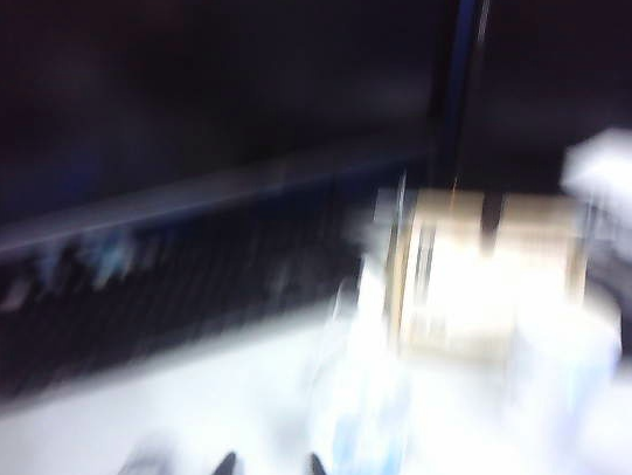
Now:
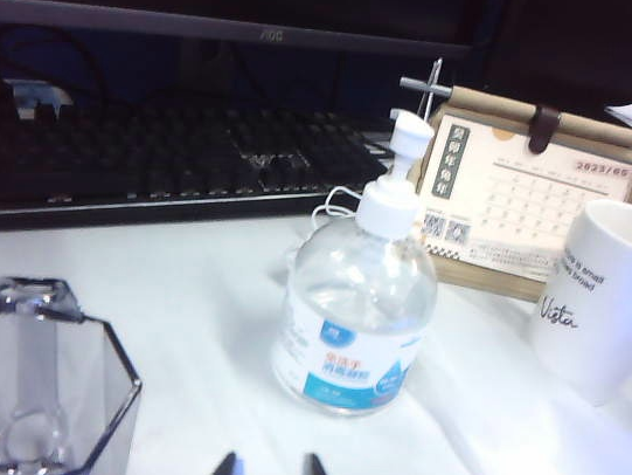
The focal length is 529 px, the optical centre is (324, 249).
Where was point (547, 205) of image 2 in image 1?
[505, 286]
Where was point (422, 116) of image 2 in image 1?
[397, 232]
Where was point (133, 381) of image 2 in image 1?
out of view
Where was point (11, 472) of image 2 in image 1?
out of view
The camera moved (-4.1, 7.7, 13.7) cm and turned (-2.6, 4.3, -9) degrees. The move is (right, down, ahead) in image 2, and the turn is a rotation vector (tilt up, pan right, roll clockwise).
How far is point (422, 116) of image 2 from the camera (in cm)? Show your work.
Match in image 1: (397, 232)
Lens distortion: small
Corrected for the turn = (397, 232) rotated by (2.6, -4.3, 9) degrees = (361, 217)
Shift in y = 217 − 116 = 101 px
Pixels from centre = 217 − 249 = -32 px
Depth = (focal length × move down − pixels from centre × move ahead) / shift = (529 × 7.7 − (-32) × 13.7) / 101 = (4073.3 − (-438.4)) / 101 = 4511.7 / 101 = 44.7 cm
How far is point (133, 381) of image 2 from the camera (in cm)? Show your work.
Match in image 1: out of view, so can't triangulate
Depth by eye ≈ 16.3 cm
